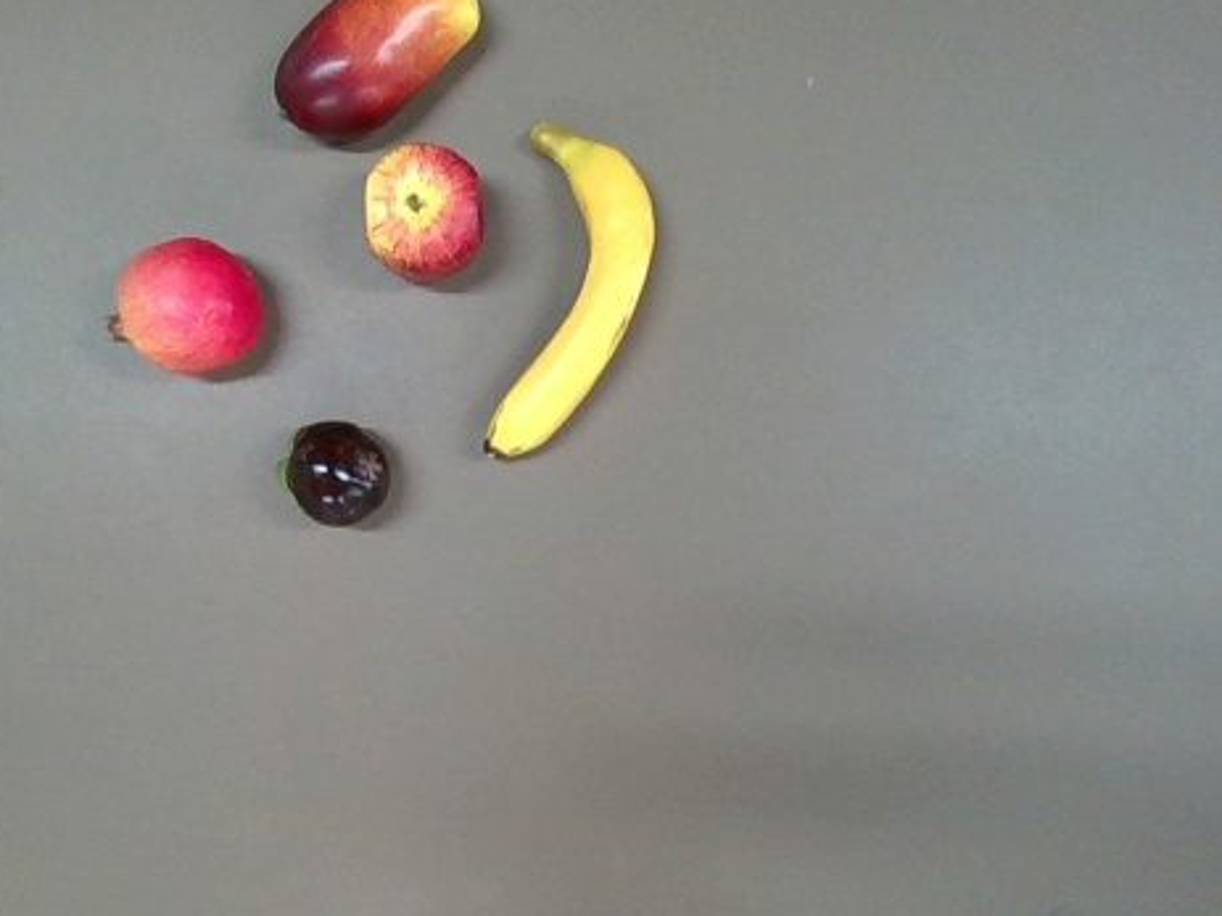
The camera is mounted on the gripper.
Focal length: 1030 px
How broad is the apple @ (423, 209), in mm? 62
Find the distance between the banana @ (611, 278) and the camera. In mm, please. 569
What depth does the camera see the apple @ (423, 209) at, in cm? 54.5
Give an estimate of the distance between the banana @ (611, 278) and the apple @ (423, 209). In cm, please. 11.0
